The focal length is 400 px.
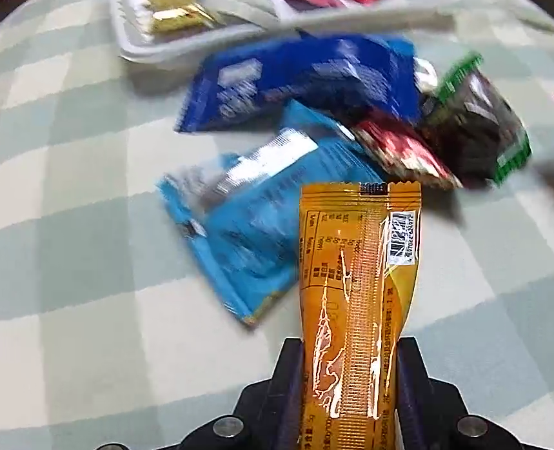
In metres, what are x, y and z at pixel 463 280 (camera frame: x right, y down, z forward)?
(0.099, 0.029, 0.197)

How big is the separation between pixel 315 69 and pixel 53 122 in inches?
7.80

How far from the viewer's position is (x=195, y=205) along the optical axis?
0.20 meters

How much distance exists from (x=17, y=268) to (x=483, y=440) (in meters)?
0.24

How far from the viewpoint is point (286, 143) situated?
0.626ft

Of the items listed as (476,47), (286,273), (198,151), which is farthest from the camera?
(476,47)

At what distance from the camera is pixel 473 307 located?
0.614ft

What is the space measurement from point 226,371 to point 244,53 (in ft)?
0.65

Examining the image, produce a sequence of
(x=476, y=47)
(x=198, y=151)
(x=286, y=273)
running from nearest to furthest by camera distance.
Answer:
(x=286, y=273)
(x=198, y=151)
(x=476, y=47)

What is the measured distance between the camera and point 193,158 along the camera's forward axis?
24.6 centimetres

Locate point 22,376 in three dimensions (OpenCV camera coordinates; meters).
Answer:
(-0.135, 0.073, 0.165)

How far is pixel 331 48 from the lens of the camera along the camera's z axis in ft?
0.73

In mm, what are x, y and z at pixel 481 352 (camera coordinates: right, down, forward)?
(100, 64, 173)

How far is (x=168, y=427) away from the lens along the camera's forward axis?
158 mm

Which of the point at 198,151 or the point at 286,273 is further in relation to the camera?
the point at 198,151

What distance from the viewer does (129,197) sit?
0.752ft

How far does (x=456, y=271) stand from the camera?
200 mm

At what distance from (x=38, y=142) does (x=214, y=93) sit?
13.7 centimetres

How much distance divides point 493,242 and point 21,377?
10.79 inches

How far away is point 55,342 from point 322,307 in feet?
0.47

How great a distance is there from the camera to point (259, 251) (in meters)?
0.19

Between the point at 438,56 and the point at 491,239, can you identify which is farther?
the point at 438,56
